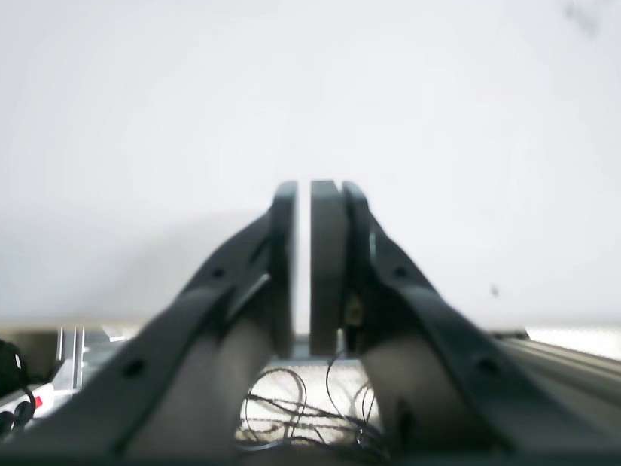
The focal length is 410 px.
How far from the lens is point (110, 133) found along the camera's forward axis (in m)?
0.150

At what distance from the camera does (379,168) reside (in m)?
0.136

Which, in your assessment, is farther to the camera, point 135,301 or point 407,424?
point 135,301

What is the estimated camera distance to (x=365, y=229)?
0.305 ft

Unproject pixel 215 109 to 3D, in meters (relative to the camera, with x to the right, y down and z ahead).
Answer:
(-0.034, -0.044, 0.146)

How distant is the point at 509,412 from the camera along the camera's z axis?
0.178 feet

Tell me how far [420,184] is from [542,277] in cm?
4.6

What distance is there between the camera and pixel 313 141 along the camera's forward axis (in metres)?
0.140

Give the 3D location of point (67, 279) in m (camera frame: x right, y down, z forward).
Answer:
(-0.084, 0.016, 0.142)

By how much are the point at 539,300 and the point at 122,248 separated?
135 mm

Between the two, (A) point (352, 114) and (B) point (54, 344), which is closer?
(A) point (352, 114)

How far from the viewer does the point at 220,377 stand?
0.078m

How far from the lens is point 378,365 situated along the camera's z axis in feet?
0.297

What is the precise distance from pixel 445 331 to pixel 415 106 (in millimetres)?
91

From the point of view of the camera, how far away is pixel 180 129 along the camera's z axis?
0.481 feet

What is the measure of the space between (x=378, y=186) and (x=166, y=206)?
7.3 centimetres

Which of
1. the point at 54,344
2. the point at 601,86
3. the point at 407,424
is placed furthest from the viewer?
the point at 54,344

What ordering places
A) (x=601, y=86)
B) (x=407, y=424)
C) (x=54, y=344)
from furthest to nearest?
(x=54, y=344) > (x=601, y=86) > (x=407, y=424)

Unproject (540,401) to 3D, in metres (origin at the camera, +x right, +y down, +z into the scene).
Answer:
(0.032, 0.023, 0.056)

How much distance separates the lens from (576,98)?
0.131 metres

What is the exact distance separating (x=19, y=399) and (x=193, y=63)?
77.2 cm

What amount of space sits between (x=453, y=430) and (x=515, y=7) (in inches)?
5.56
